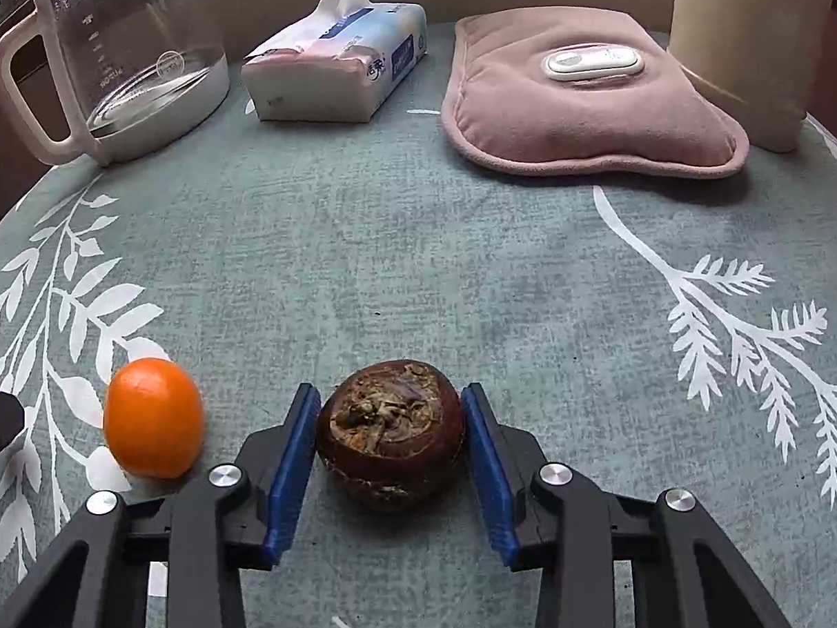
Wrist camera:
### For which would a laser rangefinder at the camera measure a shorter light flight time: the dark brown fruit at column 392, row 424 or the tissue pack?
the dark brown fruit

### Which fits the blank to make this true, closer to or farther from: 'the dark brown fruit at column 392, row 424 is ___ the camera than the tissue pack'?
closer to

